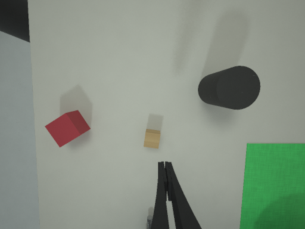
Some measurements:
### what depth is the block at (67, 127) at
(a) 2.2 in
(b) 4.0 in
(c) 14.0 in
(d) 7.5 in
(d) 7.5 in

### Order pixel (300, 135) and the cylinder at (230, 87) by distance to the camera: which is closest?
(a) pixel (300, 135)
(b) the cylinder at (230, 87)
(b) the cylinder at (230, 87)

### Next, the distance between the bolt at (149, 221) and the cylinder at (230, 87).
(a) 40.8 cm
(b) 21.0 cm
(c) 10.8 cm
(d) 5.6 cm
(b) 21.0 cm

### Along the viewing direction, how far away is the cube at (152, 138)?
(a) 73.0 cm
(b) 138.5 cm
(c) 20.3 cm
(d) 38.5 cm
(c) 20.3 cm

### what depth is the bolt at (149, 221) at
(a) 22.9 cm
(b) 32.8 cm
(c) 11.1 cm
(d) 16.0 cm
(a) 22.9 cm

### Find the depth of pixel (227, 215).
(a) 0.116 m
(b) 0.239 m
(b) 0.239 m

